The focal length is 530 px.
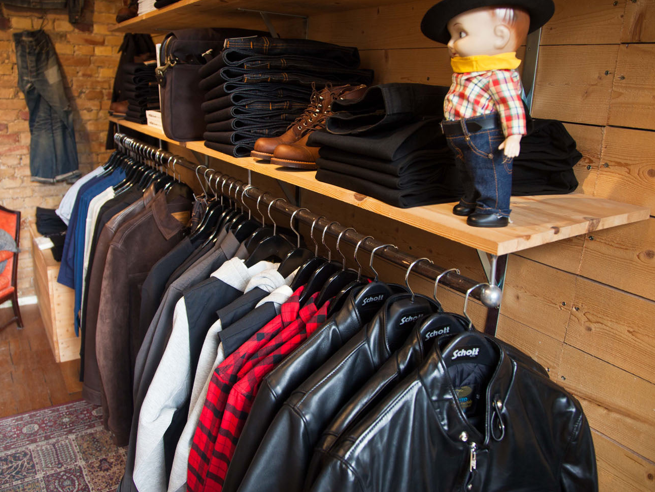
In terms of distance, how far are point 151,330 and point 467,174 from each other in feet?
3.10

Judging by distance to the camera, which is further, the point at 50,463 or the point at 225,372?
the point at 50,463

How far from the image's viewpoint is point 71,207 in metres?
2.91

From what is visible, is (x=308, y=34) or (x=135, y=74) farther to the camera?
(x=135, y=74)

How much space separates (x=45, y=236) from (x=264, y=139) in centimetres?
250

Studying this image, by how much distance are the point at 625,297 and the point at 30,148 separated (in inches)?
151

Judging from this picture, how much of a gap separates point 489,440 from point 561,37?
75cm

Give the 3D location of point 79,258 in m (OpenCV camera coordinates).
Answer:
(-1.16, 0.06, 2.45)

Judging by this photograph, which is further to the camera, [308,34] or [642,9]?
[308,34]

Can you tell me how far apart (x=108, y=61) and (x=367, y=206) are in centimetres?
347

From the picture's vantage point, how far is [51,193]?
3.82 meters

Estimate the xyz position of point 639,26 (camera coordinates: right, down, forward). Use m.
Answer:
(0.53, -0.37, 0.91)

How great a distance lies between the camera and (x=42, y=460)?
220 centimetres

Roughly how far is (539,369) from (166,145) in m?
2.70

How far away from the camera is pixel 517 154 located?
79 centimetres

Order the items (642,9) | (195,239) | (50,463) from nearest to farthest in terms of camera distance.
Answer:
(642,9) → (195,239) → (50,463)

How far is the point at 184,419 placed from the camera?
129cm

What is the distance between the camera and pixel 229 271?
129 cm

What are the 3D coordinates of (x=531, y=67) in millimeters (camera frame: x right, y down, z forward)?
(410, -358, 1070)

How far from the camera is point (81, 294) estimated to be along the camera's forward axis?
238 cm

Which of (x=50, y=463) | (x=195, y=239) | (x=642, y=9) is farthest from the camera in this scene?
(x=50, y=463)

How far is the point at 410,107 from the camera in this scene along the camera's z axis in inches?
38.1

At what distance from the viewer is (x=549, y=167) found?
98 cm
